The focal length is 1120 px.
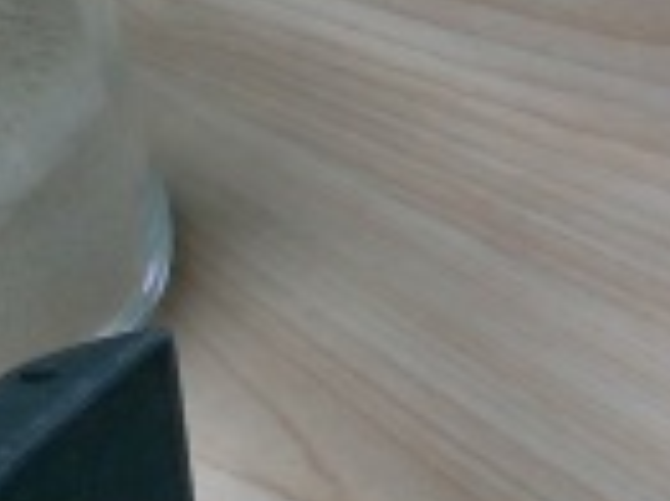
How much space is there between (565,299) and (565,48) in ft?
0.20

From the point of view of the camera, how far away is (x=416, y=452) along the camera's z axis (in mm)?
130

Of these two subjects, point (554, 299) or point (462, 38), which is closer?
point (554, 299)

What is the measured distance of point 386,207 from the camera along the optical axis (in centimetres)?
16.2

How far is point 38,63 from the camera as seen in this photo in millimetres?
119

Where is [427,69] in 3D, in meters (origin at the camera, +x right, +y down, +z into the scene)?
(0.015, -0.030, 0.185)

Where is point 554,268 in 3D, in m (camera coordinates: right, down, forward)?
(0.030, 0.002, 0.149)

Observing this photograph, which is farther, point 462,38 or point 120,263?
point 462,38

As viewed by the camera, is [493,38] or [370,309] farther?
[493,38]

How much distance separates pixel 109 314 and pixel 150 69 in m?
0.06

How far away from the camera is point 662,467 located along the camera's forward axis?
0.405ft

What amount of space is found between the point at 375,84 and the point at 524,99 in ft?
0.08

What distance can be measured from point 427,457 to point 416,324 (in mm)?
21

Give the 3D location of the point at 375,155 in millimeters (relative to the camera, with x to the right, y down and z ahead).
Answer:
(7, -14, 170)

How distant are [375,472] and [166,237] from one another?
41 millimetres

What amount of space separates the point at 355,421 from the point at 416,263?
2.7 centimetres

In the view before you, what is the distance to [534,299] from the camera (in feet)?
0.48

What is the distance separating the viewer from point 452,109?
0.18 meters

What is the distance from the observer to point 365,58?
18.9 cm

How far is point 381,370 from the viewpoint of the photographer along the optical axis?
0.14 meters

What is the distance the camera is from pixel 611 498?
12.1 cm
